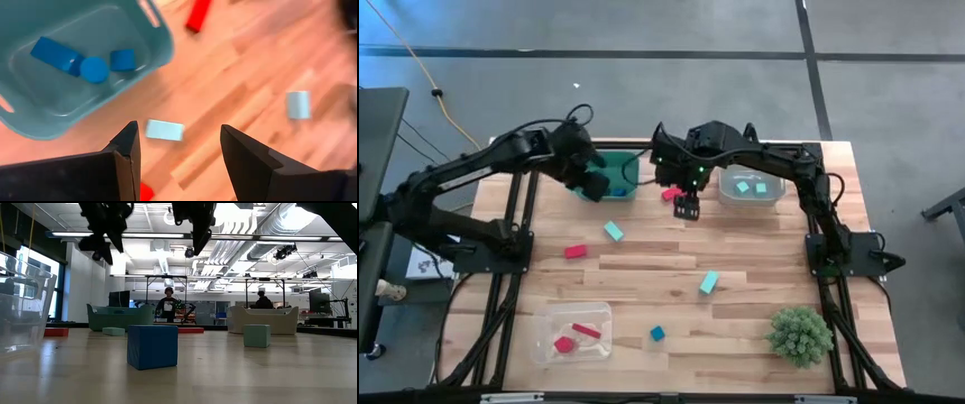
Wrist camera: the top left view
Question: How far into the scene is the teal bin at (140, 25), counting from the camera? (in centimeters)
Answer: 27.9 centimeters

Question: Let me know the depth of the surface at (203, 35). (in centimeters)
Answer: 34.3 centimeters

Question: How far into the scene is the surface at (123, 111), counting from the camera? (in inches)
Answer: 11.5 inches

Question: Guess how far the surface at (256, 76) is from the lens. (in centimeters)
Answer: 38.8 centimeters

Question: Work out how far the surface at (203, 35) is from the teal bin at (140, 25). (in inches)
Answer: 4.9 inches

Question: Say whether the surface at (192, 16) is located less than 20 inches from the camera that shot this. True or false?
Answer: true

